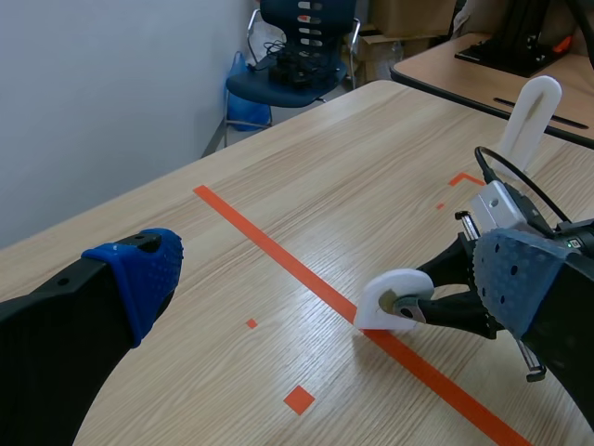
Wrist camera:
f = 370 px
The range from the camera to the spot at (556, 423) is 0.303 m.
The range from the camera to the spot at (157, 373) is 0.334 m.
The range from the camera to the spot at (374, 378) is 0.331 m.
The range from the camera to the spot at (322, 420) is 0.305 m.
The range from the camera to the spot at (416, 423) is 0.303 m.
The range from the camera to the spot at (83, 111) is 0.921 m.
